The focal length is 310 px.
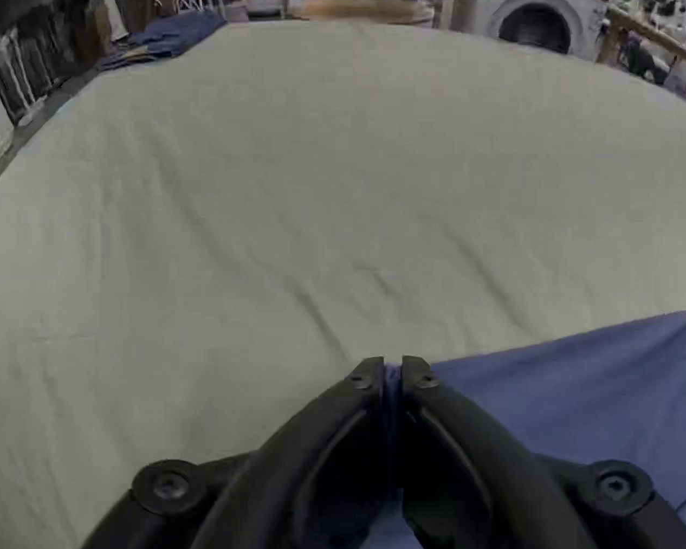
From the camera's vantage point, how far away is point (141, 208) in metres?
0.257

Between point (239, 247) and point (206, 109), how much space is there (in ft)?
0.801

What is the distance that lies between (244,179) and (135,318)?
15.4 centimetres

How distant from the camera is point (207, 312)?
20.6cm

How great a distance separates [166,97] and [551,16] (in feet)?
4.583

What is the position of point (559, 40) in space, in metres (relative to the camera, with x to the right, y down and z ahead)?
(0.907, -0.980, 0.817)

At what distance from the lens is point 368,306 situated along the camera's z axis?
20.4 cm

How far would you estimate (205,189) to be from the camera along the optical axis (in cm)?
26.6

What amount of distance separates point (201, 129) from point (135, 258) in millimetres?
182

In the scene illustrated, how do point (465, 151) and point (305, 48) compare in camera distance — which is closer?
point (465, 151)

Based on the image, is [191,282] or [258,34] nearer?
[191,282]

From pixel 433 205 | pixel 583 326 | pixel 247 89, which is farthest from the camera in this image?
pixel 247 89

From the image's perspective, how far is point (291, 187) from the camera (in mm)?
262

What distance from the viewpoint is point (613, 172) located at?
10.65 inches

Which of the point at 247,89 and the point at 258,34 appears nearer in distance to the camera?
the point at 247,89

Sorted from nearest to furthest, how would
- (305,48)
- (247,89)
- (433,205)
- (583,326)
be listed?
(583,326) < (433,205) < (247,89) < (305,48)

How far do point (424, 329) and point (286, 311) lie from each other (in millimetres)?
90

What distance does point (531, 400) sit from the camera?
4.88 inches

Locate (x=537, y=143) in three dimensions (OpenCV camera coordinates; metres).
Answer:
(0.232, -0.152, 0.296)

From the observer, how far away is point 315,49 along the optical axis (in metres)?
0.456

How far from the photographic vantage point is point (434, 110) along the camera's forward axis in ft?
1.085

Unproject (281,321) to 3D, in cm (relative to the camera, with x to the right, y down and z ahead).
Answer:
(-4.1, 3.1, 20.1)

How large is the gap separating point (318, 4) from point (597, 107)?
60.05 inches
